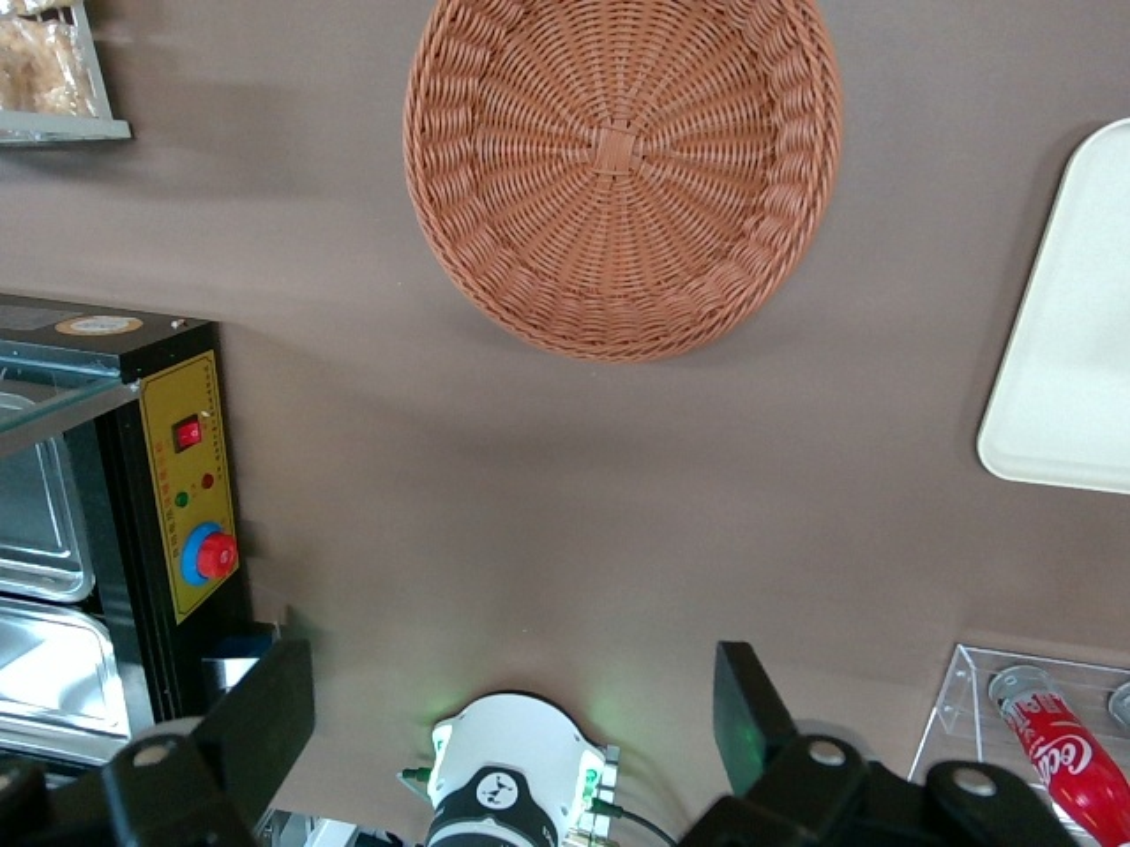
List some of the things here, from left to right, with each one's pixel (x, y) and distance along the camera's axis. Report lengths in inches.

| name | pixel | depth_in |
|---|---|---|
| metal baking tray | [43, 544] | 24.0 |
| metal baking tray | [62, 690] | 26.2 |
| black toaster oven | [122, 570] | 22.3 |
| round wicker basket | [618, 180] | 19.9 |
| clear plastic bin | [963, 724] | 25.4 |
| white plastic tray | [1058, 413] | 20.7 |
| red Coca-Cola bottle | [1077, 773] | 20.1 |

